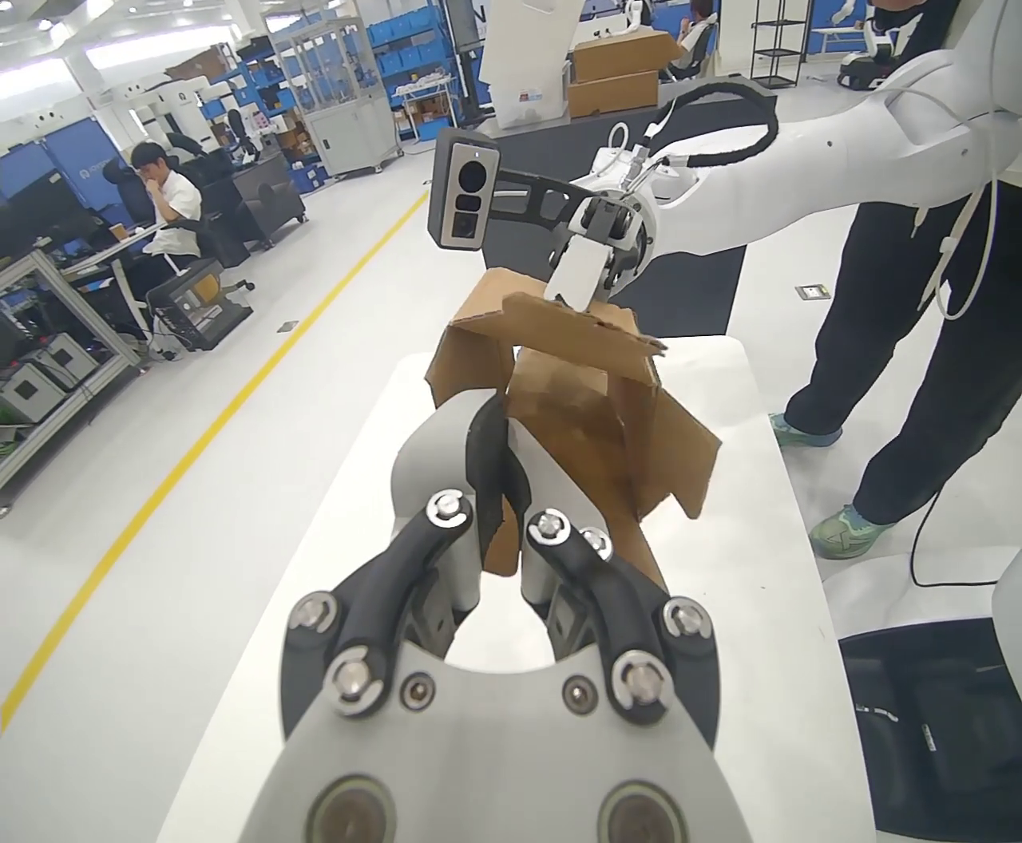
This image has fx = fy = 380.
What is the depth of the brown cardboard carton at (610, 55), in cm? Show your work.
Actual size ≈ 23.2 cm
Endpoints: (572, 62), (677, 45)
Size in pixels = √((677 - 572)² + (62 - 45)²) = 106 px
Distance from the camera = focal length · actual size / size in pixels = 380 · 23.2 / 106 = 83.2 cm
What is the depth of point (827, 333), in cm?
88.7
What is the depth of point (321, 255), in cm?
324.4
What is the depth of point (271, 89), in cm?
452.5
